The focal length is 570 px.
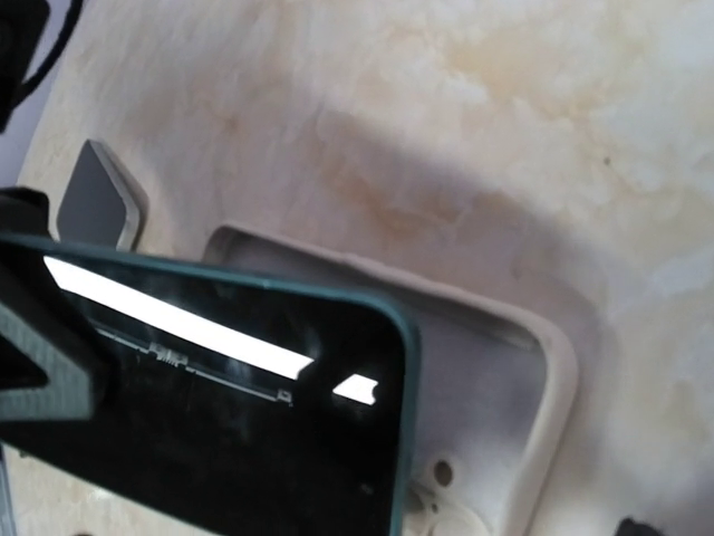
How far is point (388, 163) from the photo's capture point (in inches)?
6.70

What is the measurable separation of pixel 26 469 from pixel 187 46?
32.7 cm

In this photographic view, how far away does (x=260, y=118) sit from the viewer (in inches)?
8.95

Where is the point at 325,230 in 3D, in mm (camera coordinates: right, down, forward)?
(-9, -12, 185)

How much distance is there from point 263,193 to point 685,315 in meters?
0.154

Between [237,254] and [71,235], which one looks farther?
[71,235]

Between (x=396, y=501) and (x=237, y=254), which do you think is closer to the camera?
(x=396, y=501)

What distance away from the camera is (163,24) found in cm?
33.9

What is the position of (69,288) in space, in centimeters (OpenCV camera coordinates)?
(-7.4, 0.5, 14.0)

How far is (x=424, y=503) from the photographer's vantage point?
0.451 feet

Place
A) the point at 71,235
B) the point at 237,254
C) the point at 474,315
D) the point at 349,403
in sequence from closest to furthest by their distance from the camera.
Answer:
the point at 349,403 → the point at 474,315 → the point at 237,254 → the point at 71,235

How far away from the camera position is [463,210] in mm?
147

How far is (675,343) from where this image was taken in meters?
0.103

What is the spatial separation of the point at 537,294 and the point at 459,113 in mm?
57

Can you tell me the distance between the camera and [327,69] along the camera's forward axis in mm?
202

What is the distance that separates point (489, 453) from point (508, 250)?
49 millimetres

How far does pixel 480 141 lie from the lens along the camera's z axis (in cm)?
14.8

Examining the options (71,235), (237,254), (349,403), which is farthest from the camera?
(71,235)

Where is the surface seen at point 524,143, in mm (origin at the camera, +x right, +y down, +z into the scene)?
(43, -31, 138)

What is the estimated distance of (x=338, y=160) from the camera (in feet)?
0.615

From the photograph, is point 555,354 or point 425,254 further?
point 425,254

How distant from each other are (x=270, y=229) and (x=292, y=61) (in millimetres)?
70

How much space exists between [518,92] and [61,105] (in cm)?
48.9
